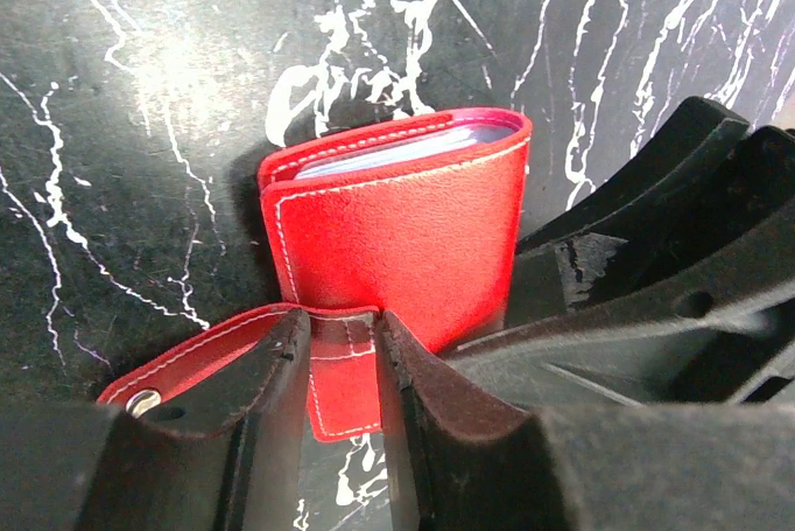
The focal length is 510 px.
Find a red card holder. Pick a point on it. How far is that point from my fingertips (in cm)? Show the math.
Where the fingertips would meet: at (338, 315), depth ≈ 14.9 cm
Red card holder: at (391, 233), depth ≈ 13.3 cm
Forward = object depth - fingertip depth = 13.3 - 14.9 = -1.6 cm
Right of the fingertips ≈ 1.4 cm
Down from the fingertips ≈ -2.3 cm
Straight-line distance = sqrt(forward^2 + right^2 + down^2) = sqrt((-1.6)^2 + 1.4^2 + (-2.3)^2) = 3.1 cm
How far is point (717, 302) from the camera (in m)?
0.129
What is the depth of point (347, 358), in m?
0.158
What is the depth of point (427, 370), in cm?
9.3
